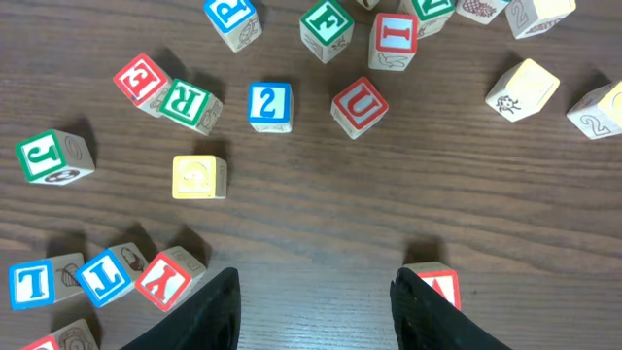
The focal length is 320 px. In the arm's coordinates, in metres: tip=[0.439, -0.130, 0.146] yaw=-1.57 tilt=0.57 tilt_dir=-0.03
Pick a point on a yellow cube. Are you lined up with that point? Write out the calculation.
Yellow cube: pixel (199, 170)
Where the gripper would land: (307, 241)
Offset right in the picture ≈ -0.076 m
Offset up in the picture ≈ 0.050 m
Picture right, in the arm's axes = (cos(yaw), sin(yaw)) = (cos(-1.57), sin(-1.57)) = (0.001, -1.000)
Picture up, in the arm's axes = (-sin(yaw), cos(yaw)) = (1.000, 0.001)
Move = offset right × picture right + offset up × picture up = -0.076 × (0.001, -1.000) + 0.050 × (1.000, 0.001) = (0.050, 0.076) m
Target = tip + move = (0.439, -0.130) + (0.050, 0.076) = (0.489, -0.054) m
Distance to move = √(0.050² + 0.076²) = 0.091 m
Lined up (within 0.02 m)? 0.091 ≥ 0.02, so no
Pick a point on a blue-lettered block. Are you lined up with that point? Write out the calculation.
Blue-lettered block: pixel (270, 96)
Where the gripper would land: (307, 241)
Offset right in the picture ≈ -0.028 m
Offset up in the picture ≈ 0.104 m
Picture right, in the arm's axes = (cos(yaw), sin(yaw)) = (cos(-1.57), sin(-1.57)) = (0.001, -1.000)
Picture up, in the arm's axes = (-sin(yaw), cos(yaw)) = (1.000, 0.001)
Move = offset right × picture right + offset up × picture up = -0.028 × (0.001, -1.000) + 0.104 × (1.000, 0.001) = (0.104, 0.028) m
Target = tip + move = (0.439, -0.130) + (0.104, 0.028) = (0.543, -0.102) m
Distance to move = √(0.104² + 0.028²) = 0.108 m
Lined up (within 0.02 m)? 0.108 ≥ 0.02, so no
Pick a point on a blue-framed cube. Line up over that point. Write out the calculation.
Blue-framed cube: pixel (31, 275)
Where the gripper would land: (307, 241)
Offset right in the picture ≈ -0.189 m
Offset up in the picture ≈ -0.024 m
Picture right, in the arm's axes = (cos(yaw), sin(yaw)) = (cos(-1.57), sin(-1.57)) = (0.001, -1.000)
Picture up, in the arm's axes = (-sin(yaw), cos(yaw)) = (1.000, 0.001)
Move = offset right × picture right + offset up × picture up = -0.189 × (0.001, -1.000) + (-0.024) × (1.000, 0.001) = (-0.024, 0.189) m
Target = tip + move = (0.439, -0.130) + (-0.024, 0.189) = (0.415, 0.059) m
Distance to move = √((-0.024)² + 0.189²) = 0.191 m
Lined up before moving (within 0.02 m)? 0.191 ≥ 0.02, so no
